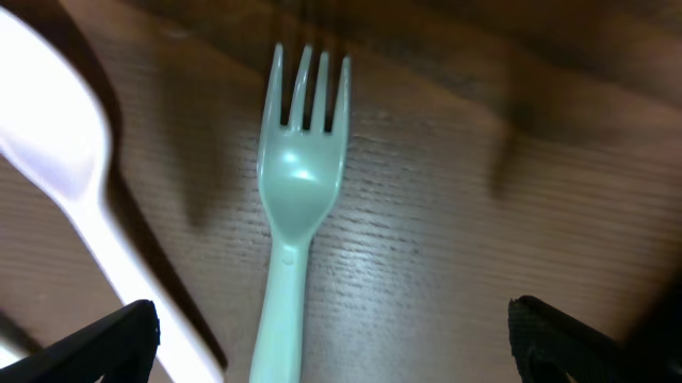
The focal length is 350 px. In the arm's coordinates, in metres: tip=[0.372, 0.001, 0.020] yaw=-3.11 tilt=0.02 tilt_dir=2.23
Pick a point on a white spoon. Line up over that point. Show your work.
White spoon: at (55, 134)
Going straight down, the gripper lands at: (340, 247)
Error right in the image ~ -0.083 m
Error up in the image ~ 0.043 m
Image right, in the arm's axes = (cos(yaw), sin(yaw)) = (cos(-3.11), sin(-3.11)) = (-1.000, -0.032)
Image up, in the arm's axes = (-sin(yaw), cos(yaw)) = (0.032, -1.000)
Move = error right * image right + error up * image up = -0.083 * (-1.000, -0.032) + 0.043 * (0.032, -1.000) = (0.084, -0.040) m
Goal = tip + move = (0.372, 0.001) + (0.084, -0.040) = (0.456, -0.039) m
Length of the move = sqrt(0.084**2 + (-0.040)**2) = 0.093 m
Already lined up (within 0.02 m)? 0.093 >= 0.02, so no
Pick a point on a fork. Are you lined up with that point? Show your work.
Fork: at (302, 155)
Going straight down, the gripper lands at: (340, 247)
Error right in the image ~ -0.012 m
Error up in the image ~ 0.036 m
Image right, in the arm's axes = (cos(yaw), sin(yaw)) = (cos(-3.11), sin(-3.11)) = (-1.000, -0.032)
Image up, in the arm's axes = (-sin(yaw), cos(yaw)) = (0.032, -1.000)
Move = error right * image right + error up * image up = -0.012 * (-1.000, -0.032) + 0.036 * (0.032, -1.000) = (0.013, -0.036) m
Goal = tip + move = (0.372, 0.001) + (0.013, -0.036) = (0.385, -0.035) m
Length of the move = sqrt(0.013**2 + (-0.036)**2) = 0.038 m
Lined up (within 0.02 m)? 0.038 >= 0.02, so no
